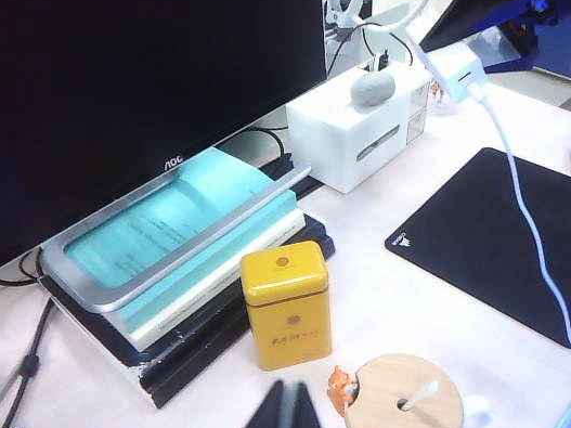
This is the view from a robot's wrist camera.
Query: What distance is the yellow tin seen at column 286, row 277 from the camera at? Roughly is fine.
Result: 48 centimetres.
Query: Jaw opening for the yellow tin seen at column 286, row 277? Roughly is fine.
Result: 8 centimetres.
